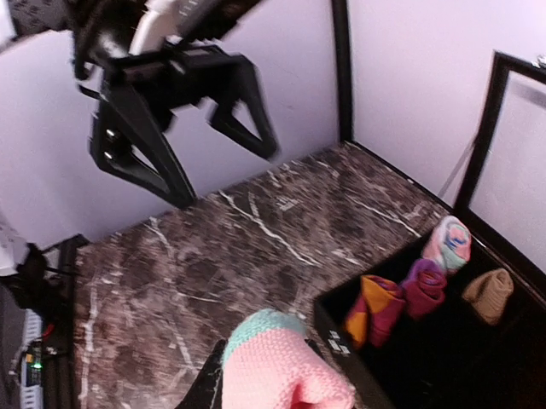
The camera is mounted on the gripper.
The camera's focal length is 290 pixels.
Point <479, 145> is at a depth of 12in.
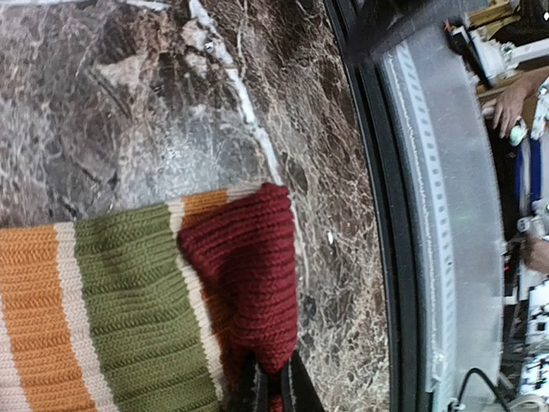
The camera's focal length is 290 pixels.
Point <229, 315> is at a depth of 3in.
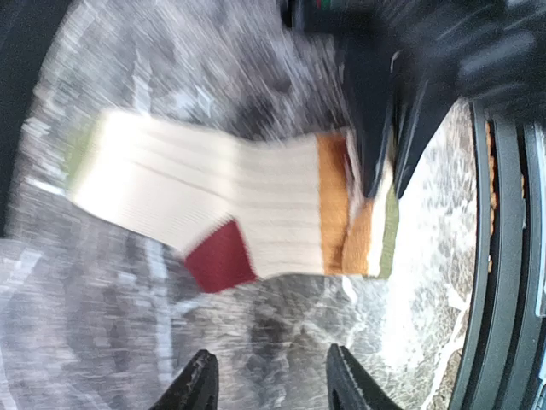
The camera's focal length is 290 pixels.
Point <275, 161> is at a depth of 7in.
